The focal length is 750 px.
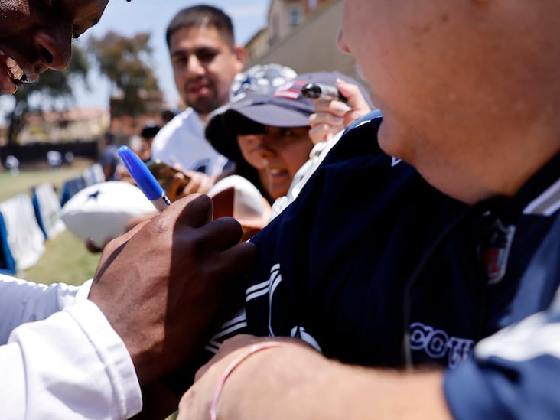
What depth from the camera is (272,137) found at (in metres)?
4.31

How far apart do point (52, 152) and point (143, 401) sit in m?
61.4

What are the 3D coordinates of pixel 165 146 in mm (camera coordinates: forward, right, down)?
(7070, -1088, -601)

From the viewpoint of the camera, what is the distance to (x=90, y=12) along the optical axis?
2.08 meters

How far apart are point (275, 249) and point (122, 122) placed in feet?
221

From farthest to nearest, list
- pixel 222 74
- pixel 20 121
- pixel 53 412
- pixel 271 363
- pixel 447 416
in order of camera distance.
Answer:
1. pixel 20 121
2. pixel 222 74
3. pixel 53 412
4. pixel 271 363
5. pixel 447 416

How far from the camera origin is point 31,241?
14012mm

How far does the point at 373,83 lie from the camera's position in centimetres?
127

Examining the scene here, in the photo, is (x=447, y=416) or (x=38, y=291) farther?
(x=38, y=291)

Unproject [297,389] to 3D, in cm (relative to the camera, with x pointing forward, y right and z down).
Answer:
(97, 2, 23)

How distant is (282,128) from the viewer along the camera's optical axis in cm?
426

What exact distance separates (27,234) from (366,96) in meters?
10.7

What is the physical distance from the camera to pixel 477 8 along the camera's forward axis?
44.1 inches

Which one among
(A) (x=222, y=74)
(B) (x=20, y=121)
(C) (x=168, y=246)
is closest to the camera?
(C) (x=168, y=246)

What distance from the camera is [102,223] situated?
3945 mm

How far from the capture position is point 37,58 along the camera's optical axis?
1996mm

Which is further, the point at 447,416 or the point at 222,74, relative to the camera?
the point at 222,74

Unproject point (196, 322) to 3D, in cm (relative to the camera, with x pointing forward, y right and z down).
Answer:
(158, -18, 24)

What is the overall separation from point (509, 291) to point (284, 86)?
3.34 m

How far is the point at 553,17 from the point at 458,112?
177 millimetres

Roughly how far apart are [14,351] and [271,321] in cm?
53

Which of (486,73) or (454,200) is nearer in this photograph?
(486,73)

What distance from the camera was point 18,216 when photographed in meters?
12.8
